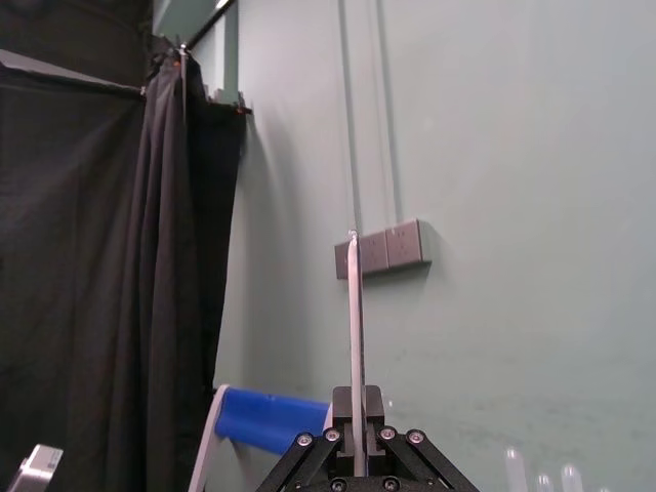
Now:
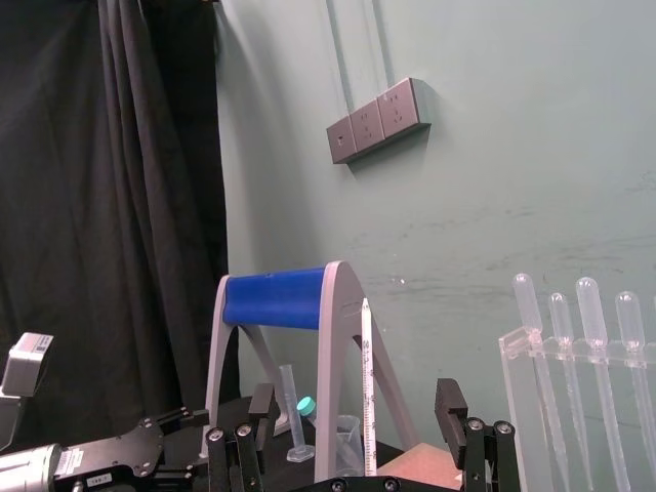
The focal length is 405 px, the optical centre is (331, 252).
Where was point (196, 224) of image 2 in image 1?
[196, 316]
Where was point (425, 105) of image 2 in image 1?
[429, 244]
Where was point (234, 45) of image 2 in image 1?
[258, 153]
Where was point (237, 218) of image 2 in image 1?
[232, 308]
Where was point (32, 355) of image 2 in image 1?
[42, 473]
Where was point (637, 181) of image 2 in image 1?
[614, 352]
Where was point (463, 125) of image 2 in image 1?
[461, 269]
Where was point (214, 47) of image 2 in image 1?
[240, 150]
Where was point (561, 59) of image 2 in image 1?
[550, 232]
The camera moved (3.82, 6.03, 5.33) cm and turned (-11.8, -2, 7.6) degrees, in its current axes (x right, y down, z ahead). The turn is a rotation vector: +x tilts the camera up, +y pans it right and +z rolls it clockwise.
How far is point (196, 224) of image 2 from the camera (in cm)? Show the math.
Match in image 1: (196, 316)
Lens distortion: small
Corrected for the turn = (196, 316) rotated by (11.8, 2, -7.6) degrees = (217, 248)
Disparity in y = 248 - 224 = 24 px
Pixels from centre = 248 - 252 = -4 px
Depth = (focal length * move down - pixels from centre * move ahead) / disparity = (405 * 6.03 - (-4) * 5.33) / 24 = (2442.15 - (-21.32)) / 24 = 2463.47 / 24 = 102.6 cm
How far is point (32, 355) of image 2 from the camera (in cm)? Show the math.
Match in image 1: (42, 473)
Lens distortion: small
Corrected for the turn = (42, 473) rotated by (11.8, 2, -7.6) degrees = (110, 401)
Disparity in x = 110 - 32 = 78 px
Pixels from centre = 110 - 331 = -221 px
Depth = (focal length * move right - pixels from centre * move ahead) / disparity = (405 * 3.82 - (-221) * 5.33) / 78 = (1547.1 - (-1177.93)) / 78 = 2725.03 / 78 = 34.9 cm
